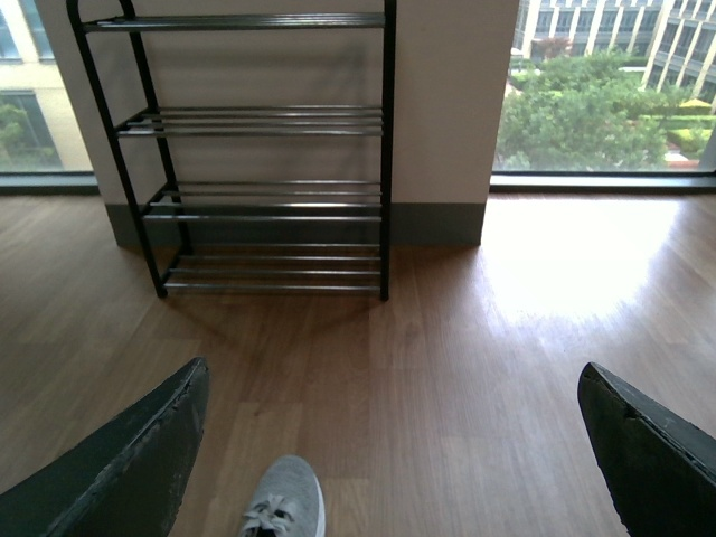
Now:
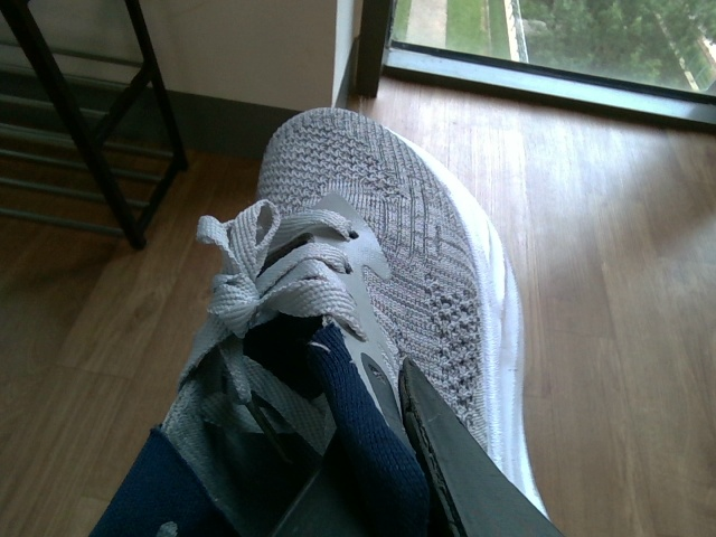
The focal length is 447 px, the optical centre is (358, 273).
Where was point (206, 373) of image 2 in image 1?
on the gripper
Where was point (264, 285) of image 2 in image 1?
moved
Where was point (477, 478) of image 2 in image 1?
on the gripper
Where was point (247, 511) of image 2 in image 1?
out of view
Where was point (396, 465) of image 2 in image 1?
on the gripper
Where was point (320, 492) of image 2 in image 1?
on the gripper
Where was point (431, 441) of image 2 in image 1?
on the gripper
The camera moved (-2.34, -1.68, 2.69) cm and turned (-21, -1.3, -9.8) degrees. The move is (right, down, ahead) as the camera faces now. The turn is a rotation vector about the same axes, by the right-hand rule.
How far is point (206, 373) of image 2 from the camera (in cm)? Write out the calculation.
Same point in image 1: it moves with the camera, so can't triangulate
Estimated depth ≈ 10.2 cm
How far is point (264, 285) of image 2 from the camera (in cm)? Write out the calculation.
Same point in image 1: it moved, so can't triangulate
Estimated depth ≈ 9.5 cm
